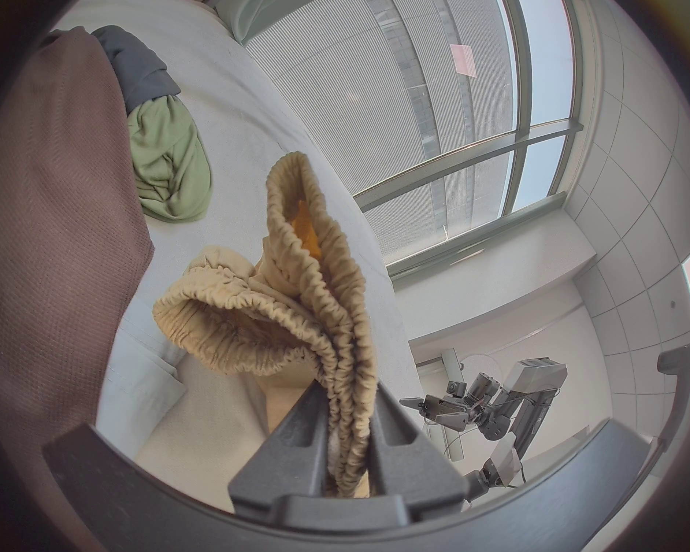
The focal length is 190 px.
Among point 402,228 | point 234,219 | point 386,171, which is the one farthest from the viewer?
point 402,228

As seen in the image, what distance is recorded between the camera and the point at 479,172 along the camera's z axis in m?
1.353

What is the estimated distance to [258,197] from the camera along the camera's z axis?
265 mm

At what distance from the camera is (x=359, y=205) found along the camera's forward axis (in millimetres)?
1457

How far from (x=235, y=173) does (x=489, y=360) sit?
3.043m

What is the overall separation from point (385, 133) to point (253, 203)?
4.121 ft

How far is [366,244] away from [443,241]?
53.35 inches

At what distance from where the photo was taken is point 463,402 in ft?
1.014

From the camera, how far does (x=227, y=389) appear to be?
0.433 ft

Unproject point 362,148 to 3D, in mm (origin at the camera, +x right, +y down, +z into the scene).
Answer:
(123, -874, 1146)

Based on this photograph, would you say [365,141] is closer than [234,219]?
No

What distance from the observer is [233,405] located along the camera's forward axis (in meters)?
0.128

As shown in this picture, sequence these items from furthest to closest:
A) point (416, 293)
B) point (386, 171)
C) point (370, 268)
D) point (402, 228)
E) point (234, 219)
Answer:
point (416, 293) > point (402, 228) > point (386, 171) > point (370, 268) > point (234, 219)

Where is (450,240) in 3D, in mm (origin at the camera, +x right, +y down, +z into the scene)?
(1181, -392, 1942)

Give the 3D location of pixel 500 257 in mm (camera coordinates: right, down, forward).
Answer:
(1786, -208, 1799)

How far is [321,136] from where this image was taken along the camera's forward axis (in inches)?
40.11

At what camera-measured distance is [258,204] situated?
0.855ft

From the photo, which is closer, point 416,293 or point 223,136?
point 223,136

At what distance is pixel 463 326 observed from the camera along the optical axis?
6.667 feet

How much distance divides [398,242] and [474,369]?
78.14 inches

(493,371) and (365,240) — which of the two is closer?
(365,240)

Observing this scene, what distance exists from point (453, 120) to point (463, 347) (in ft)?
8.437

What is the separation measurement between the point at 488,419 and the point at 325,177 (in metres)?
0.942
